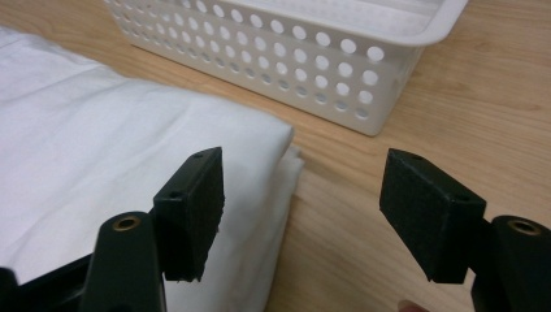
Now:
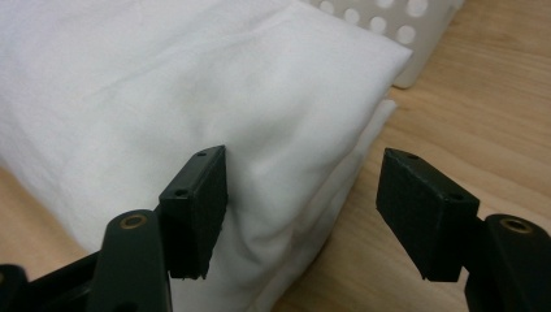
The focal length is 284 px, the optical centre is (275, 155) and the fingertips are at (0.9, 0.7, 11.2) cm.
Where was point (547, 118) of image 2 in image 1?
[495, 161]
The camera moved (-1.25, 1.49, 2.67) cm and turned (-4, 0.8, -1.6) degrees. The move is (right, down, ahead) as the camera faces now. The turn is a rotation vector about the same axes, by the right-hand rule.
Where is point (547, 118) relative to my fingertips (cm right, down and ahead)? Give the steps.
In image 1: (495, 161)
Lens distortion: small
With the camera's turn undone = (495, 161) rotated by (4, -0.8, 1.6) degrees = (489, 147)
Parallax in x = 489 - 547 = -58 px
Pixels from centre = 489 - 275 = 214 px
Depth = (focal length * move right - pixels from centre * move ahead) / parallax = (284 * (-1.25) - 214 * 2.67) / (-58) = (-355 - 571.38) / (-58) = -926.38 / (-58) = 16.0 cm
Right of the camera ≈ 15.5 cm
Down from the camera ≈ -2.1 cm
Offset = (right, down, depth) - fingertips = (15.5, -2.1, 16.0) - (0.9, 0.7, 11.2) = (14.6, -2.8, 4.8) cm
Between the fingers? no
